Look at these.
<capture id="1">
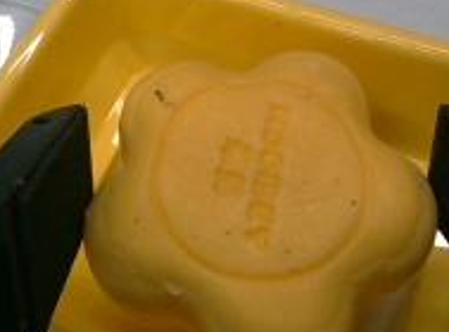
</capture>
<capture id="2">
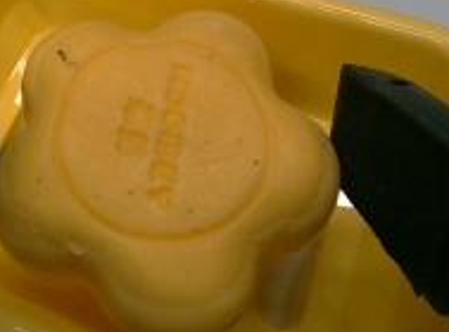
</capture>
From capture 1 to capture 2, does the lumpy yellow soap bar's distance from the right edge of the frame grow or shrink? grow
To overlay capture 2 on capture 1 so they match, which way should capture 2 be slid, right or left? right
